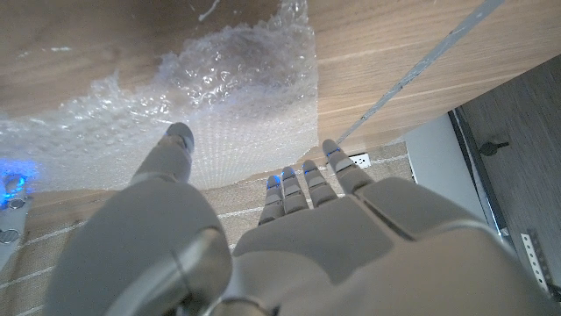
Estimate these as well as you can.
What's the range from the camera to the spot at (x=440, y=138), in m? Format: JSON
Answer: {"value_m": 1.455}
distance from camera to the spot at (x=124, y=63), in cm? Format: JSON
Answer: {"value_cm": 11.8}
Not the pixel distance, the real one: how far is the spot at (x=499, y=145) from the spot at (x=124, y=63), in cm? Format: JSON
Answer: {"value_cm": 196.1}
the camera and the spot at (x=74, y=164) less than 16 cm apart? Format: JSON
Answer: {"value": false}
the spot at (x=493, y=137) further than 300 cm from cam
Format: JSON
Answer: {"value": false}
